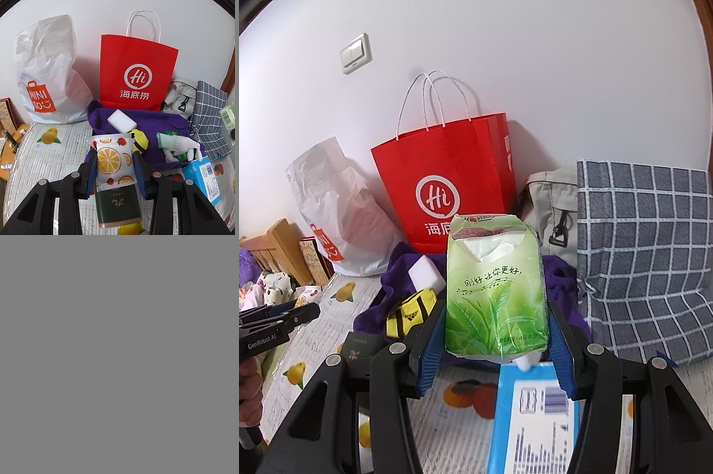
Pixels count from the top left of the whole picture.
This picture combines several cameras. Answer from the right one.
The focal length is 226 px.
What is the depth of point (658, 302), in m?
0.291
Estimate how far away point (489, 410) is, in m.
0.233
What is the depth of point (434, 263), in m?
0.442
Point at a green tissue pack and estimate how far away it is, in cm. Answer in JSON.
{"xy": [495, 287], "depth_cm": 10.6}
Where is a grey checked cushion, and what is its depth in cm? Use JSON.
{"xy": [645, 251], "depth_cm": 28.6}
